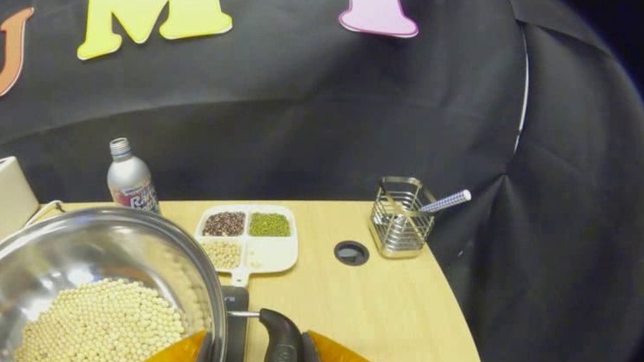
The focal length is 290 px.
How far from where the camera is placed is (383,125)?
60.3 cm

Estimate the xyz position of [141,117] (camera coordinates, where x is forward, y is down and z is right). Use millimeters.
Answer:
(508, -179, -379)

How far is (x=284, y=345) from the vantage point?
0.108 metres

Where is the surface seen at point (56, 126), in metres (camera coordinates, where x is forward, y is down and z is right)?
(0.437, -0.196, -0.617)

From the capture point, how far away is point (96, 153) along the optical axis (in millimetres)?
509

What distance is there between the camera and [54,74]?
373 mm

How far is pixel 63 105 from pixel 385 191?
717mm

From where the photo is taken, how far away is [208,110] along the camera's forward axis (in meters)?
0.536

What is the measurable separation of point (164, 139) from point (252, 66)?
26.8cm

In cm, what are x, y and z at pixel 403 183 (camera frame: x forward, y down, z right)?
(45.0, 0.0, 13.5)

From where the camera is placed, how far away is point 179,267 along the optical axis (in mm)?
174

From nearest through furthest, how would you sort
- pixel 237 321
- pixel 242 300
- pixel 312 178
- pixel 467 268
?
1. pixel 237 321
2. pixel 242 300
3. pixel 312 178
4. pixel 467 268

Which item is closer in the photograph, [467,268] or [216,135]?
[216,135]

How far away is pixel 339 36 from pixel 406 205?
38.7 centimetres

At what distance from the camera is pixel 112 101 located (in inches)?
18.44

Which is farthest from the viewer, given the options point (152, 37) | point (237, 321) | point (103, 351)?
point (152, 37)

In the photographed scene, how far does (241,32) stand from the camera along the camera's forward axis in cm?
47.4

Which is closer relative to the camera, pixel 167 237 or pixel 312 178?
pixel 167 237

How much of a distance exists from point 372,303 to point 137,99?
0.617m

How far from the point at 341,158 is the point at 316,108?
0.141 m

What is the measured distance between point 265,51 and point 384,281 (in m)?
0.506

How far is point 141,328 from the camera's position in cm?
14.6

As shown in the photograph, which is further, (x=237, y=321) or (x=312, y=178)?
(x=312, y=178)
